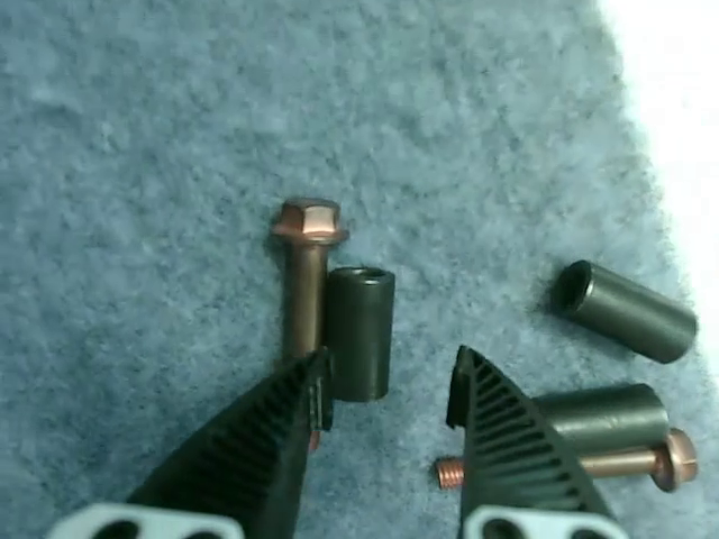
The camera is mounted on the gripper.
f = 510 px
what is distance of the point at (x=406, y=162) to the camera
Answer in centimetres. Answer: Around 14.0 centimetres.
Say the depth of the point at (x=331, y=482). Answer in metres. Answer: Around 0.159 metres.
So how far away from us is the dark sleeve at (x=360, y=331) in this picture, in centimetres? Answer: Around 13.4 centimetres.
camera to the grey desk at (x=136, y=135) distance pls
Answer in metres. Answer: Around 0.136 metres.
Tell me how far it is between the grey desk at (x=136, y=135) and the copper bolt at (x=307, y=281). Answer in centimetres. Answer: Around 6.0 centimetres.
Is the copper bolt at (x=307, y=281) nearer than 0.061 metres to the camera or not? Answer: Nope.
